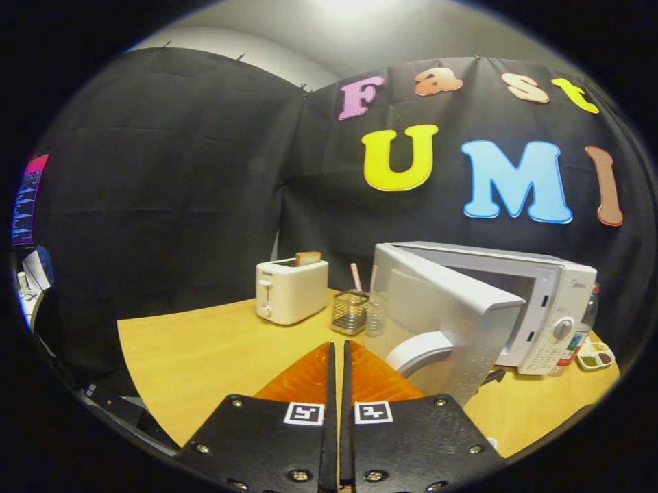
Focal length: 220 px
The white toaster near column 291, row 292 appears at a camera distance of 20.8 inches.
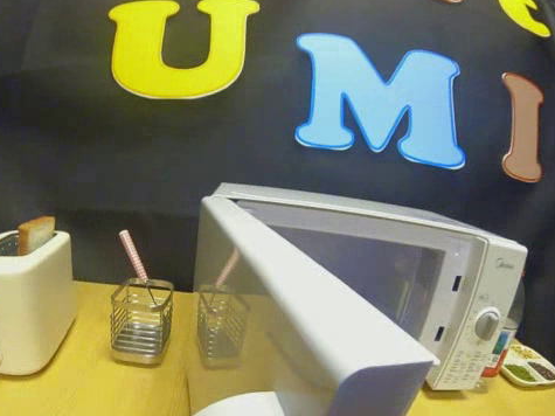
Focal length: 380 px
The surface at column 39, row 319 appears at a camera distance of 14.9 inches.
